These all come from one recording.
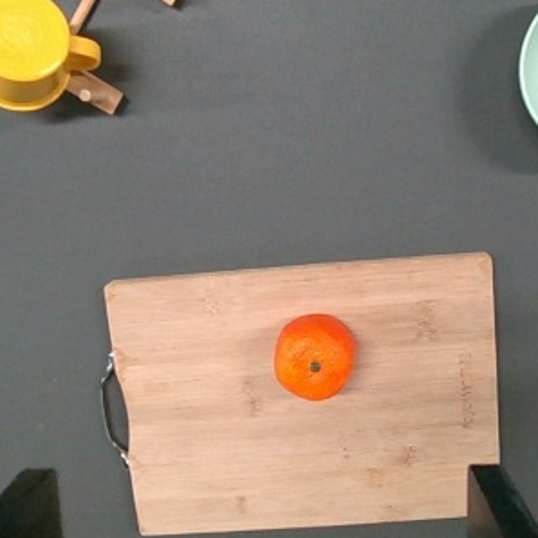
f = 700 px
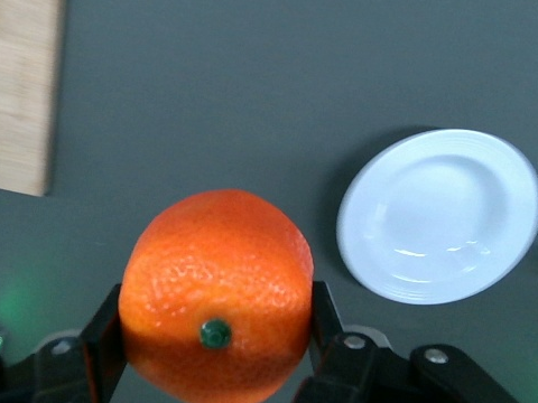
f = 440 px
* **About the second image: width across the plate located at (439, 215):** 9.0 in
